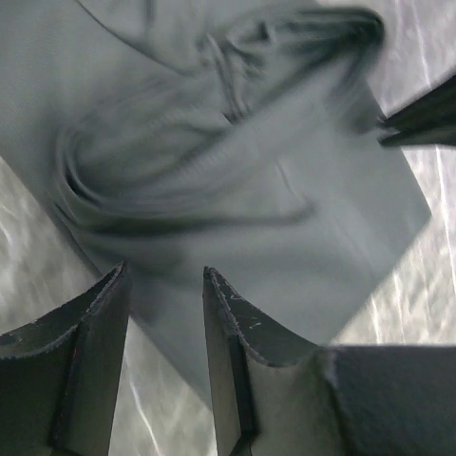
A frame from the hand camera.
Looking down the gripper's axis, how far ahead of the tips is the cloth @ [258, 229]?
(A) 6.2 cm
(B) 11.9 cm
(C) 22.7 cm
(A) 6.2 cm
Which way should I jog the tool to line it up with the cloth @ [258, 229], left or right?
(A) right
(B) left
(A) right
